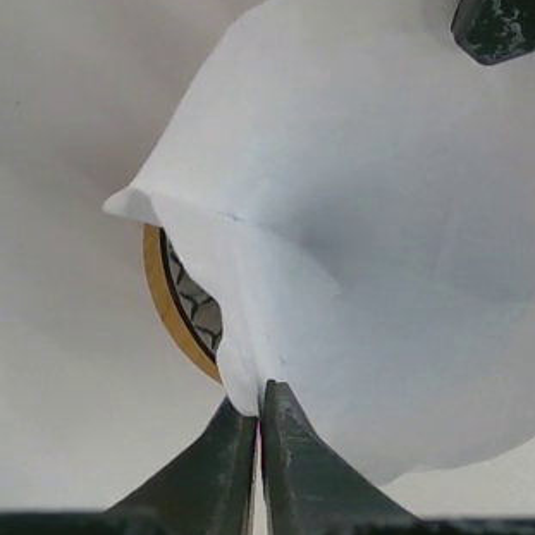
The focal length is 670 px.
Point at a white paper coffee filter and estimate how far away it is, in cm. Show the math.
Position in the image: (408, 221)
Edge pixels: (258, 8), (534, 432)
Span in pixels = √((534 − 258)² + (432 − 8)²) = 506 px
Physical span ≈ 11.3 cm
Distance = focal length × physical span / span in pixels = 670 × 11.3 / 506 = 15.0 cm
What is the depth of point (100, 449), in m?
0.39
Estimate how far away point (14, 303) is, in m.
0.38
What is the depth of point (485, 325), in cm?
16.0
